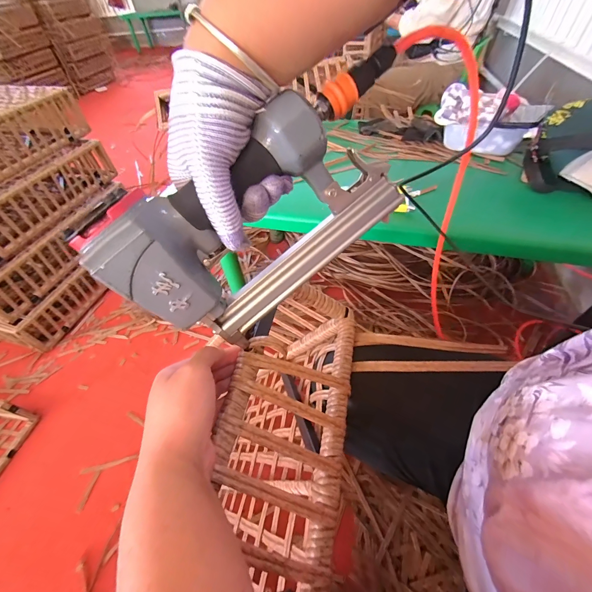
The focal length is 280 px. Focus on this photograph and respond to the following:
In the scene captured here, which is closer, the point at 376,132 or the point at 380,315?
the point at 376,132

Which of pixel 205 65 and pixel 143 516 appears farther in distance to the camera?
pixel 205 65

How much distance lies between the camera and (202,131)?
178 mm

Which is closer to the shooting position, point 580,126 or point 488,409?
point 488,409

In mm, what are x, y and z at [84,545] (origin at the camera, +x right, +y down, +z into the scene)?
(-553, 651, 742)

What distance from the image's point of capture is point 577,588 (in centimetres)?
14.5

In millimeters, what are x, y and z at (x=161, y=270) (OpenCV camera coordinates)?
(-97, -18, 205)

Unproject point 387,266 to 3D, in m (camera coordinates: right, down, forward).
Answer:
(0.362, -0.115, 1.123)

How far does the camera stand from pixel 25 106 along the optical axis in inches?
34.17

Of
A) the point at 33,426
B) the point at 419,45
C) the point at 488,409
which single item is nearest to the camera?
the point at 488,409

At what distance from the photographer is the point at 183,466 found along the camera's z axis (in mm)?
175

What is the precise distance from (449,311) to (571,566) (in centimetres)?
93.3

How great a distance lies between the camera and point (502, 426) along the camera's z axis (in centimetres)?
21.1

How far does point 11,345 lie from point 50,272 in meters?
0.357

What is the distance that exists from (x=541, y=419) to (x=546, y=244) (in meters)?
0.470

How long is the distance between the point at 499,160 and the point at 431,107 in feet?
3.547

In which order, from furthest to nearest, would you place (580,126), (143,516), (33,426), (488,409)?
1. (33,426)
2. (580,126)
3. (488,409)
4. (143,516)

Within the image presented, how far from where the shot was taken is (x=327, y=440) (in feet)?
0.967

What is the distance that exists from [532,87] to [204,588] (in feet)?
5.829

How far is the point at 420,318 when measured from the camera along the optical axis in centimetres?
99.1

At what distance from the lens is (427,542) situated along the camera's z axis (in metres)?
0.634

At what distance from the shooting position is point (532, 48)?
1.004 meters

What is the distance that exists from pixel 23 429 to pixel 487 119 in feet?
5.129
